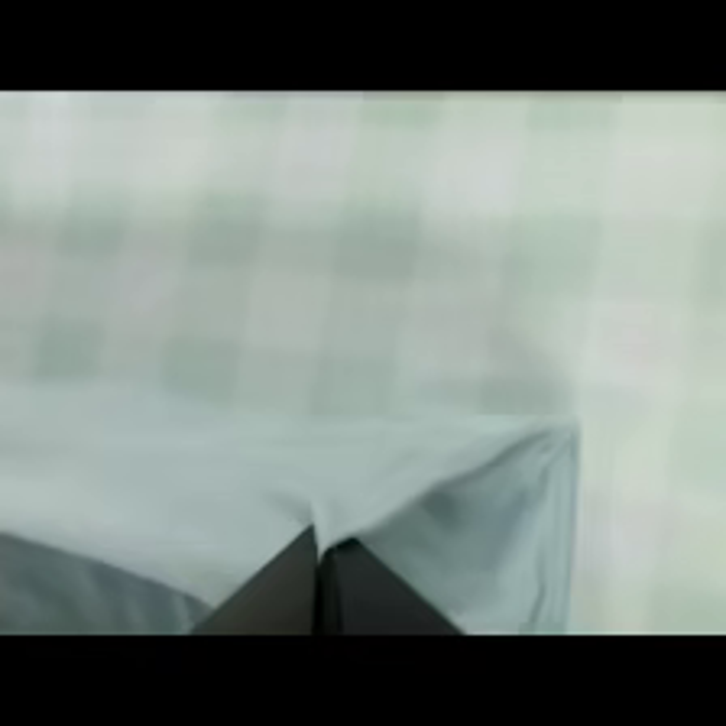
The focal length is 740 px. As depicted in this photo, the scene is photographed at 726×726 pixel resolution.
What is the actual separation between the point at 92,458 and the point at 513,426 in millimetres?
206

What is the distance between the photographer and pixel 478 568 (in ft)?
1.02

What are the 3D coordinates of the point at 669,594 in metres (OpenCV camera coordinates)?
(0.138, 0.074, 0.290)

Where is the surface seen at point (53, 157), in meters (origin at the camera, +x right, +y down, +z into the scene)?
(-0.143, -0.135, 0.406)

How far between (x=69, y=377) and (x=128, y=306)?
47 mm

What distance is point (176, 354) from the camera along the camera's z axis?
369mm

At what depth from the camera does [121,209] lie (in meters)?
0.39

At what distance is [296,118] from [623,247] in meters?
0.17

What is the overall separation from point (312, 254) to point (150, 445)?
12.3 centimetres

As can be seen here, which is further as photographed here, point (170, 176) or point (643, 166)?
point (170, 176)

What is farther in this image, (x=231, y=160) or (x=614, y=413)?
(x=231, y=160)

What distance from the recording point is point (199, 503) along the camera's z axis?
1.155 feet

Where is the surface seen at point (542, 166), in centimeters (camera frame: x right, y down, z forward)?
(10.1, -10.6, 33.2)

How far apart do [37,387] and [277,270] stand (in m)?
0.14

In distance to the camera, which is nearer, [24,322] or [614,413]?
[614,413]

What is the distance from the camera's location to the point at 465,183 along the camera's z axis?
1.118 ft

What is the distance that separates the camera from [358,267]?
0.35 meters

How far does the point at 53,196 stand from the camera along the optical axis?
15.82 inches

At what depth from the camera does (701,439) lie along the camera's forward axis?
0.29 m

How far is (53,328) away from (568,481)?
0.872ft

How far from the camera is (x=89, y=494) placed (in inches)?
14.48
